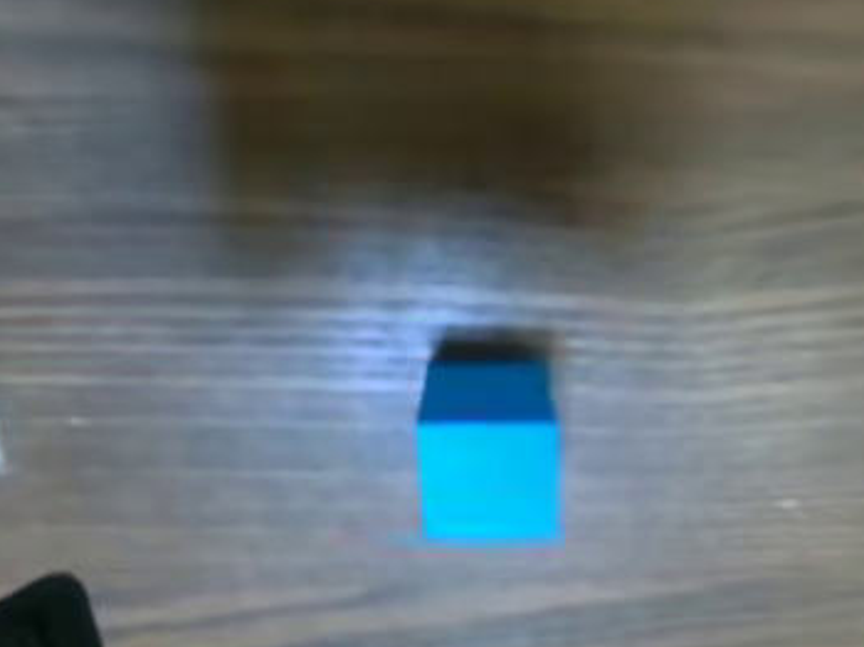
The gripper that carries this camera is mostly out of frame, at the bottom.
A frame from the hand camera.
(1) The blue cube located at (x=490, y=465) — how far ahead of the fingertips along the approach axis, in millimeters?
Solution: 50
